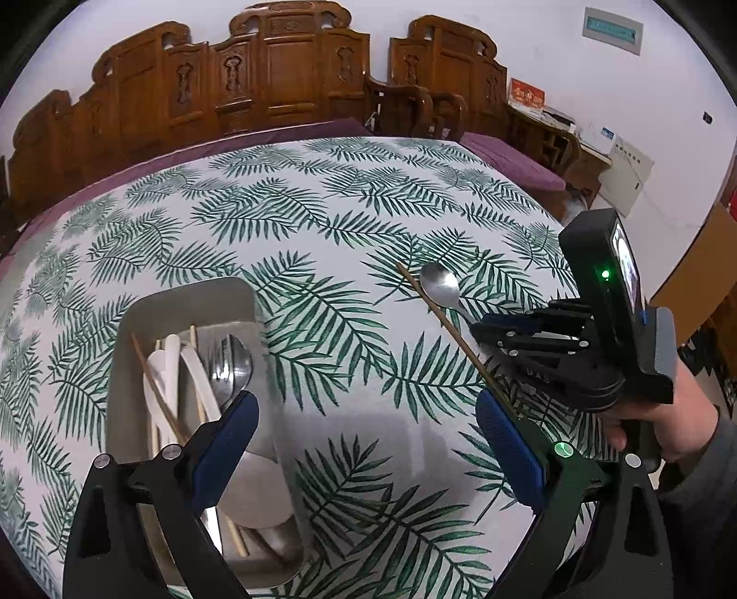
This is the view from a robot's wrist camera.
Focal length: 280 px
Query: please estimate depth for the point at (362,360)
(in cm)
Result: 22.8 cm
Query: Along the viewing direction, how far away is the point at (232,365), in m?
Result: 0.199 m
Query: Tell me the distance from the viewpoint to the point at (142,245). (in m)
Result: 0.296 m
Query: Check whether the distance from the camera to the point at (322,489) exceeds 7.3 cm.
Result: Yes
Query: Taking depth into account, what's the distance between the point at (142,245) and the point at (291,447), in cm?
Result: 34.6 cm
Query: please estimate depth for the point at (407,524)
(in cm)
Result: 14.9 cm
